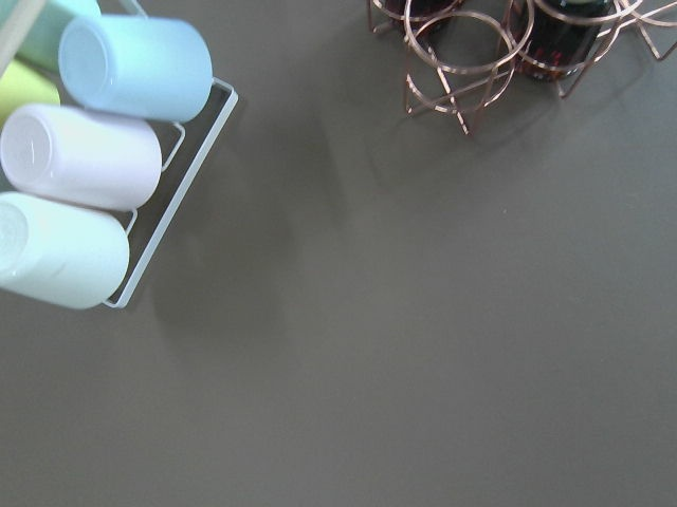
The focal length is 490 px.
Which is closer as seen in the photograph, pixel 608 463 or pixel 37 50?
pixel 37 50

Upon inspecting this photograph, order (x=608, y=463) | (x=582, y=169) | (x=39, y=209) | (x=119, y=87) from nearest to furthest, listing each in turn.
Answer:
1. (x=39, y=209)
2. (x=119, y=87)
3. (x=608, y=463)
4. (x=582, y=169)

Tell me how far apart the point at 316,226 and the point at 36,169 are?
222 mm

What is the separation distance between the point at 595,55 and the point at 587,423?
0.315m

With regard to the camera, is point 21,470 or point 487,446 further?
point 21,470

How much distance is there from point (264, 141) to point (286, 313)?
0.543ft

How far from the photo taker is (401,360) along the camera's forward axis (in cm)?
42.1

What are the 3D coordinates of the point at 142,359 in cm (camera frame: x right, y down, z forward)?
(-18.0, 9.5, 45.0)

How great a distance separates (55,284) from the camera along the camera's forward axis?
0.327m

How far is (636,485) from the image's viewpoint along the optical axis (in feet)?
1.260

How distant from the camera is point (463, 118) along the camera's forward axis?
0.449m

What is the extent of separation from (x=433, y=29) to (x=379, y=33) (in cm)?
5.1

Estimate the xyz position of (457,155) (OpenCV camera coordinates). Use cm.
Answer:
(10.7, -9.1, 44.4)

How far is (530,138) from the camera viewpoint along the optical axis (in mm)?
438

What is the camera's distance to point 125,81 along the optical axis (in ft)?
1.082

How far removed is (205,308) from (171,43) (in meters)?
0.223

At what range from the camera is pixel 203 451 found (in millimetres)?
429

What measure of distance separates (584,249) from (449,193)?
123 mm

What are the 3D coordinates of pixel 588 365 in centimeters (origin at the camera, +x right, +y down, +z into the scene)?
(20.4, 9.0, 40.2)

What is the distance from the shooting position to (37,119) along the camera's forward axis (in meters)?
0.315

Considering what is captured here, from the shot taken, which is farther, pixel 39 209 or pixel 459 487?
pixel 459 487

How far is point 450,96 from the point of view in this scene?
0.450 meters

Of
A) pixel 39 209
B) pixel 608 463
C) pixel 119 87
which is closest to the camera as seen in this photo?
pixel 39 209
